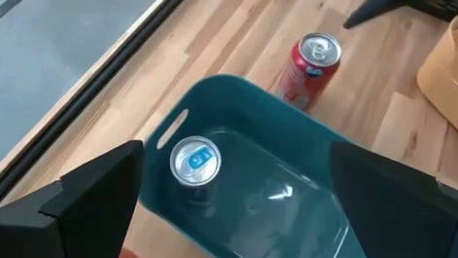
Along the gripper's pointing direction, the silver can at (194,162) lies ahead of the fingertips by 183 mm.
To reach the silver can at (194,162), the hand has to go left.
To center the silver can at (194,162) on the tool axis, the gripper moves 28 mm left and 112 mm down.
